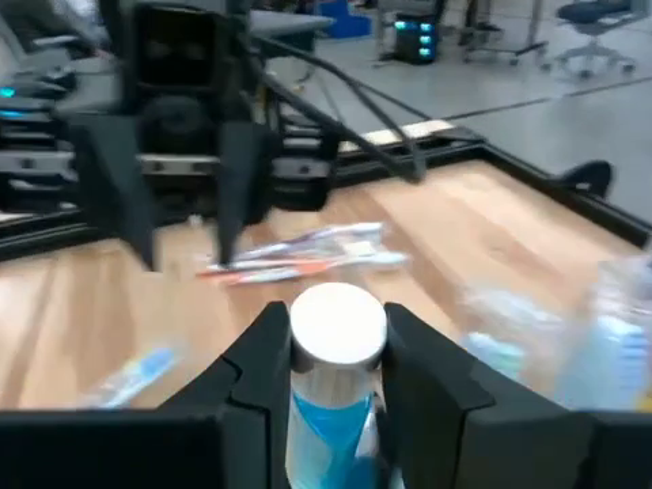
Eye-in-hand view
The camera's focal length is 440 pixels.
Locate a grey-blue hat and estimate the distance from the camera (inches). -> I don't see a grey-blue hat.
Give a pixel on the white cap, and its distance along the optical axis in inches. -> <337, 328>, 4 in
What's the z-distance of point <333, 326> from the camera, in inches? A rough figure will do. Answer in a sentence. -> Looking through the camera, point <333, 326> is about 4 in away.
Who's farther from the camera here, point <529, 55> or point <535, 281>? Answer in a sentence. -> Of point <529, 55> and point <535, 281>, the one with the larger depth is point <529, 55>.
